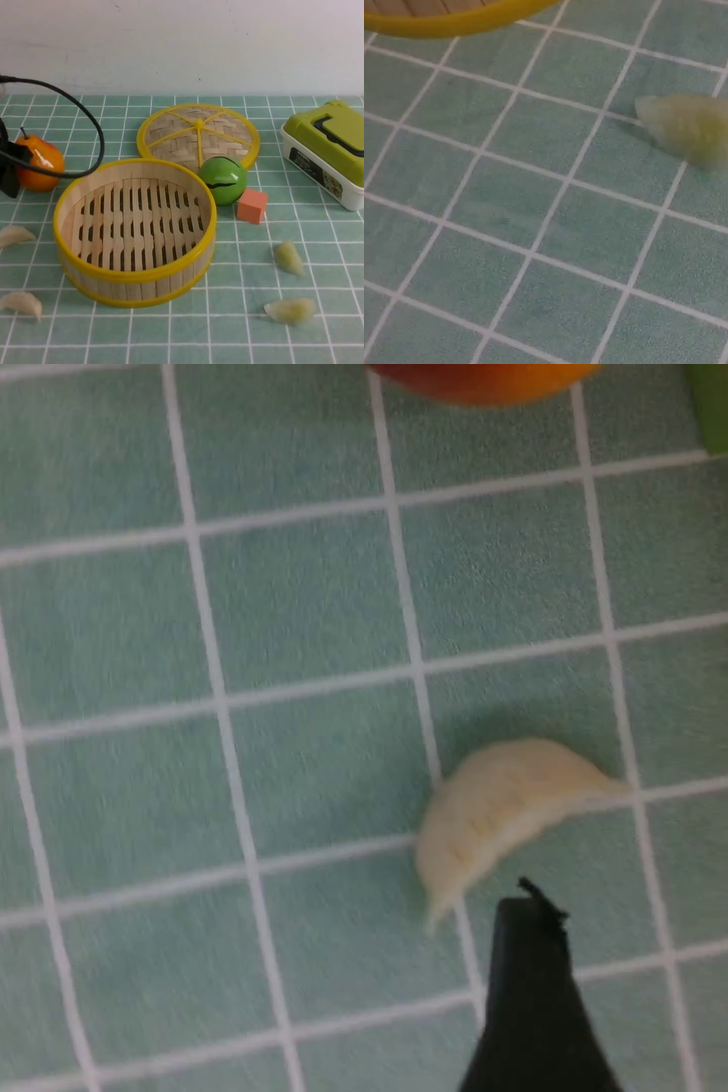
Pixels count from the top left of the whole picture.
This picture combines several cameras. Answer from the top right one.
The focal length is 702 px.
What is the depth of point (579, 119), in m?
0.344
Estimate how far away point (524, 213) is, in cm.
32.7
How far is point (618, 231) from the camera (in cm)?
31.4
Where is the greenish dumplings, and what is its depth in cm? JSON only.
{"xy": [701, 129], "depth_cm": 30.2}
